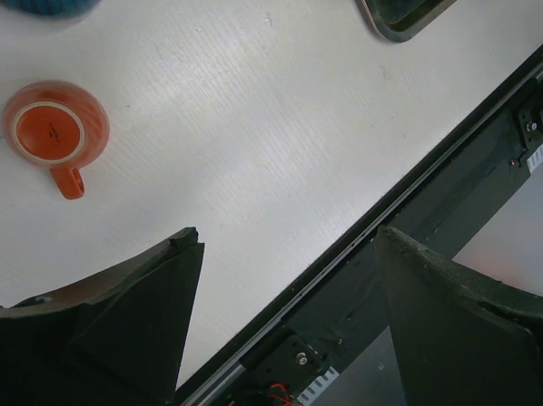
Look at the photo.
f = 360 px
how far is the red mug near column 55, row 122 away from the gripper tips About 17.0 cm.
